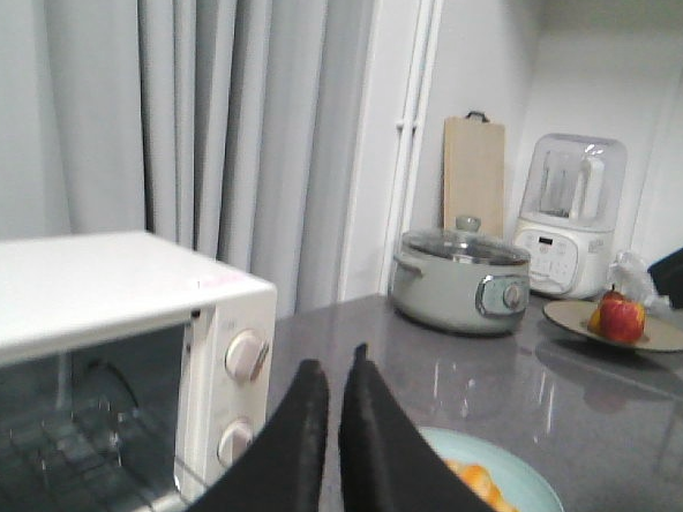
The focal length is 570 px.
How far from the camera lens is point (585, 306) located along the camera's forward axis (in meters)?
1.132

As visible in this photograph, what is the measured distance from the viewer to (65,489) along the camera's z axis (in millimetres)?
460

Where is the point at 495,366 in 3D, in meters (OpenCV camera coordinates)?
(0.228, 0.163, 0.852)

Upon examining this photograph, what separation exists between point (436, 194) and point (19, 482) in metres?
0.972

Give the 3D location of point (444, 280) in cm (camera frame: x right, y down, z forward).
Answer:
(17.4, 4.2, 95.9)

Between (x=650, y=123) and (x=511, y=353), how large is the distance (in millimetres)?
740

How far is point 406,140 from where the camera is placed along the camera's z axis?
43.84 inches

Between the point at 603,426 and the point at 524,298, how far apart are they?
0.277 meters

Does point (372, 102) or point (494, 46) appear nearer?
point (372, 102)

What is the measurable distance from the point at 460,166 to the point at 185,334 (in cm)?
95.4

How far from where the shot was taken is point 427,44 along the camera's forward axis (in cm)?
107.6

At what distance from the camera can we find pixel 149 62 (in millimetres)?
691

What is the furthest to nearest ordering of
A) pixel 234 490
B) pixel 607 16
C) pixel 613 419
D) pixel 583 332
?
pixel 607 16, pixel 583 332, pixel 613 419, pixel 234 490

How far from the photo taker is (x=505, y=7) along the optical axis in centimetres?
127.7

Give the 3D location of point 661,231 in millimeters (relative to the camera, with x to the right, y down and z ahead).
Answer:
(730, -57, 1312)

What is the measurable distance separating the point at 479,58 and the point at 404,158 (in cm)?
32.6

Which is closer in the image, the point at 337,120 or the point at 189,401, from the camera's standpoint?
the point at 189,401

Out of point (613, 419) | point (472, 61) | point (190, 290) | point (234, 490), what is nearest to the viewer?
point (234, 490)

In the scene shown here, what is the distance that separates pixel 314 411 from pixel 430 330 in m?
0.893

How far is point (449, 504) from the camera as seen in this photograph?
6.8 cm

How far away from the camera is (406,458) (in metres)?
0.079

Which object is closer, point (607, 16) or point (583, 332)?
point (583, 332)

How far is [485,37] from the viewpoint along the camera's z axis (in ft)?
4.077
